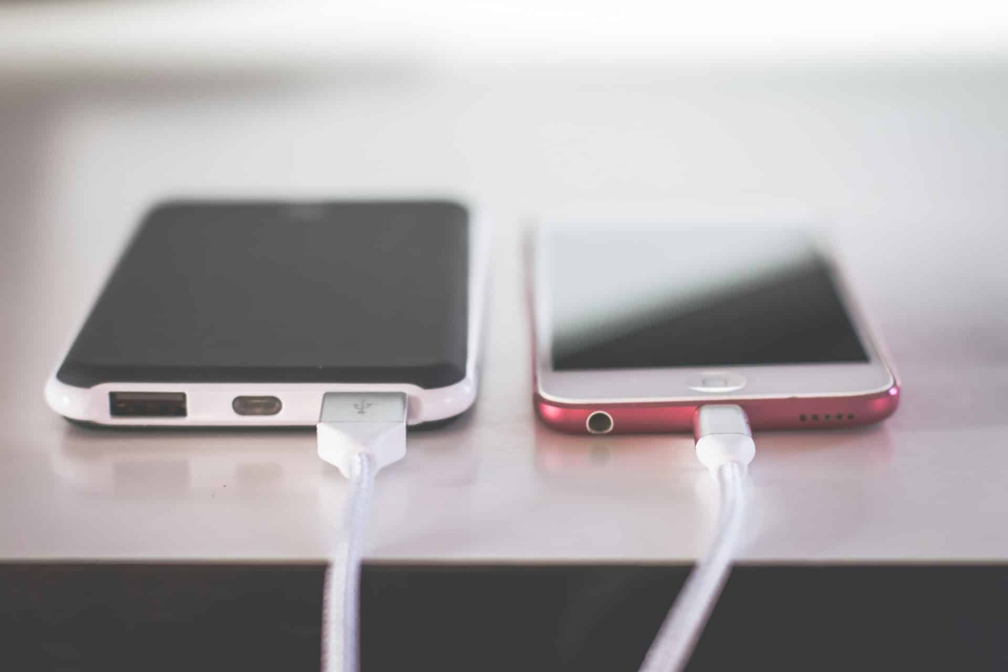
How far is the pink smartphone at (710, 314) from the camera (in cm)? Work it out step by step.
Edge pixels: (532, 390), (898, 380)
True size parallel to the image plane ~ 6.2 cm
Size in pixels = sqrt((898 - 532)**2 + (390 - 380)**2) = 366 px
Focal length ~ 2140 px
Distance from the camera = focal length * true size / size in pixels = 2140 * 6.2 / 366 = 36.3 cm
